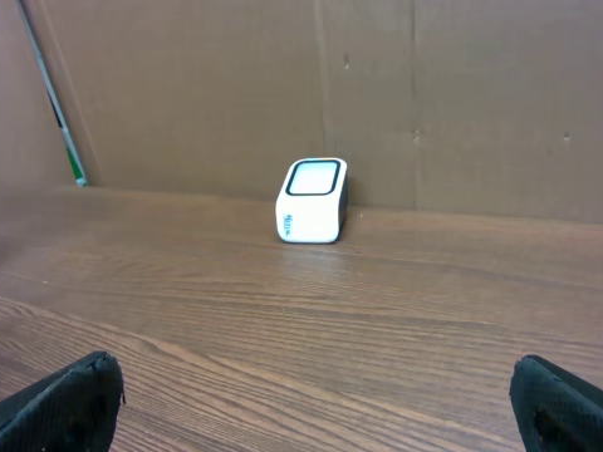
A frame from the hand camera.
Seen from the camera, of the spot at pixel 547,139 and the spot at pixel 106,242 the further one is the spot at pixel 106,242.
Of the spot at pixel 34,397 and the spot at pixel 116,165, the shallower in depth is the spot at pixel 34,397.
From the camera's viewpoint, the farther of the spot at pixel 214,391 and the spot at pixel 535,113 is the spot at pixel 535,113.
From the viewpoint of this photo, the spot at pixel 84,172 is 103.1 centimeters away.
